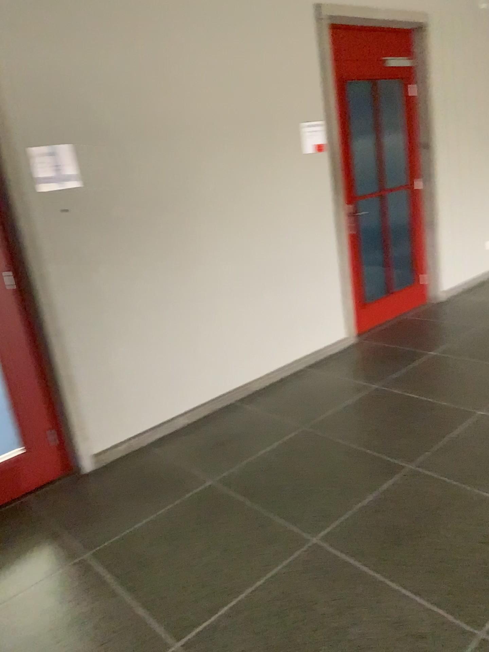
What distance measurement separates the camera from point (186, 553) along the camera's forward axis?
220cm

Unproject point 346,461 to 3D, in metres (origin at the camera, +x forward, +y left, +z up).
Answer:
(2.68, -0.51, -0.70)

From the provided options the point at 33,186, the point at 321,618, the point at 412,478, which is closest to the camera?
the point at 321,618

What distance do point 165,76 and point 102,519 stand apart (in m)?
2.37

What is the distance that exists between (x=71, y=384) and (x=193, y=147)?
1550 mm

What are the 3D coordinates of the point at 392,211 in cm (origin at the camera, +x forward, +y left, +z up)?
(472, -130, 94)

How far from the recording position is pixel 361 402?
130 inches

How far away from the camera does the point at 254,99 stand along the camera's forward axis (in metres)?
3.51

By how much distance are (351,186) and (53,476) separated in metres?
2.97

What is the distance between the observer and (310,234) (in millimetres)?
4027

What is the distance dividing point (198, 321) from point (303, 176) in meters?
1.35

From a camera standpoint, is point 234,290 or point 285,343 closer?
point 234,290

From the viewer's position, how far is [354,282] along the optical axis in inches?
169

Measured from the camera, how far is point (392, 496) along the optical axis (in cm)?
235

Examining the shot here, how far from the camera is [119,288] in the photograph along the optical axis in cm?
303

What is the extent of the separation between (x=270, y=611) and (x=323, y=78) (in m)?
3.40

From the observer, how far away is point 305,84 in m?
3.78

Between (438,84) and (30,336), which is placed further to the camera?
(438,84)

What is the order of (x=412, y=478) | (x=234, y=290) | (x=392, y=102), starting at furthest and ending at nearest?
(x=392, y=102)
(x=234, y=290)
(x=412, y=478)

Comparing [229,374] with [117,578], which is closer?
[117,578]

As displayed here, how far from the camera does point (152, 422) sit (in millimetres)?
3262

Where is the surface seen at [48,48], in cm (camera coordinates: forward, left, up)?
(262, 94, 131)

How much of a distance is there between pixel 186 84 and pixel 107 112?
22.1 inches
